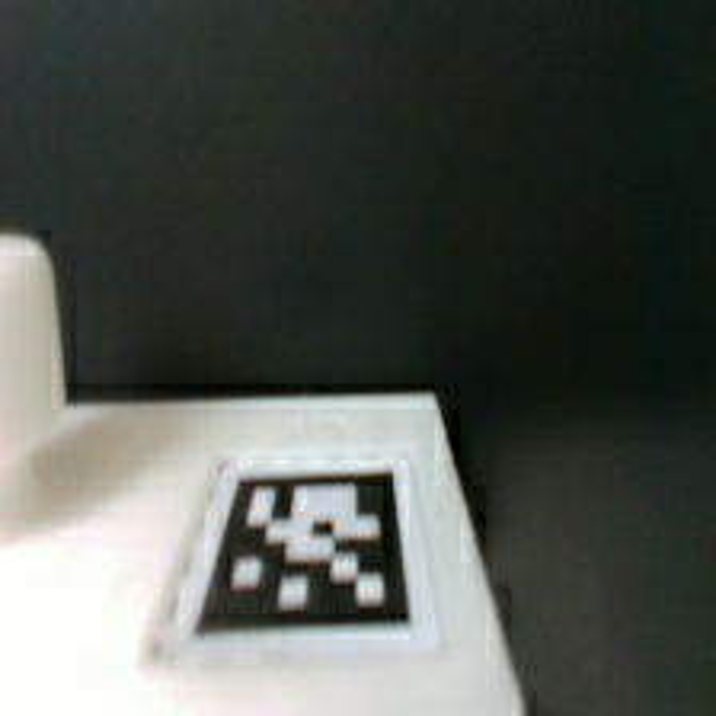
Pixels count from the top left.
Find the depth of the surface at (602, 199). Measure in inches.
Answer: 3.3
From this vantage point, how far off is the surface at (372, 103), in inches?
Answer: 3.2
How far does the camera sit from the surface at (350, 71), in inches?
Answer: 3.2
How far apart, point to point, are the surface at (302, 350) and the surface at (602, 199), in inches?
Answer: 2.1
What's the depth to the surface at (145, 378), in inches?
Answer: 3.5
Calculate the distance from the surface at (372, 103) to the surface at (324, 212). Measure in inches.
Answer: 0.5
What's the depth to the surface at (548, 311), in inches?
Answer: 3.4
